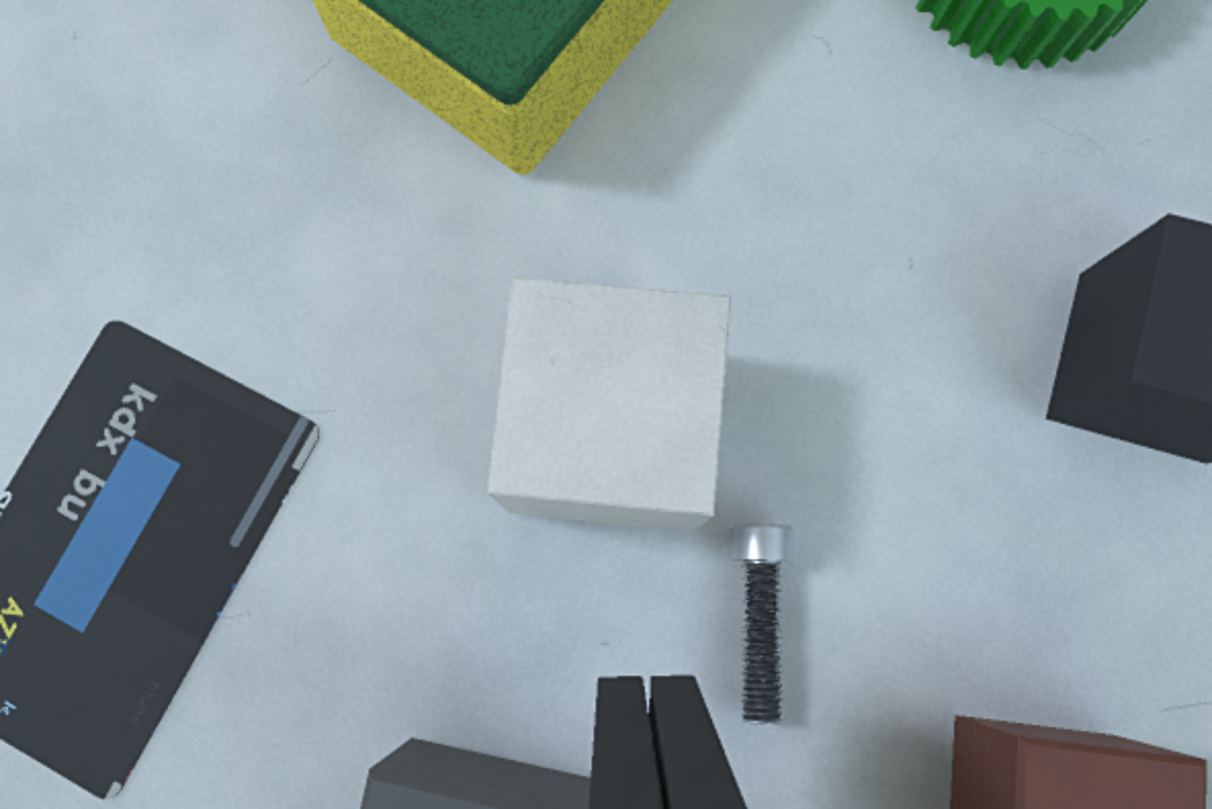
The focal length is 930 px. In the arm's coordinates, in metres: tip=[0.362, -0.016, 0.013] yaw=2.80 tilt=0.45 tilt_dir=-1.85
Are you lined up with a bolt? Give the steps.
Bolt: pixel (762, 615)
Going straight down, the gripper lands at: (634, 705)
Offset right in the picture ≈ 0.026 m
Offset up in the picture ≈ 0.018 m
Picture right, in the arm's axes = (cos(yaw), sin(yaw)) = (cos(2.80), sin(2.80)) = (-0.942, 0.335)
Picture up, in the arm's axes = (-sin(yaw), cos(yaw)) = (-0.335, -0.942)
Move = offset right × picture right + offset up × picture up = 0.026 × (-0.942, 0.335) + 0.018 × (-0.335, -0.942) = (-0.031, -0.008) m
Goal = tip + move = (0.362, -0.016) + (-0.031, -0.008) = (0.331, -0.024) m
Distance to move = √((-0.031)² + (-0.008)²) = 0.032 m
Lined up (within 0.02 m)? 0.032 ≥ 0.02, so no
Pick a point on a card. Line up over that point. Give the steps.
Card: pixel (109, 558)
Going straight down, the gripper lands at: (634, 705)
Offset right in the picture ≈ -0.107 m
Offset up in the picture ≈ 0.031 m
Picture right, in the arm's axes = (cos(yaw), sin(yaw)) = (cos(2.80), sin(2.80)) = (-0.942, 0.335)
Picture up, in the arm's axes = (-sin(yaw), cos(yaw)) = (-0.335, -0.942)
Move = offset right × picture right + offset up × picture up = -0.107 × (-0.942, 0.335) + 0.031 × (-0.335, -0.942) = (0.090, -0.065) m
Goal = tip + move = (0.362, -0.016) + (0.090, -0.065) = (0.452, -0.081) m
Distance to move = √(0.090² + (-0.065)²) = 0.111 m
Lined up to begin with (within 0.02 m)? 0.111 ≥ 0.02, so no
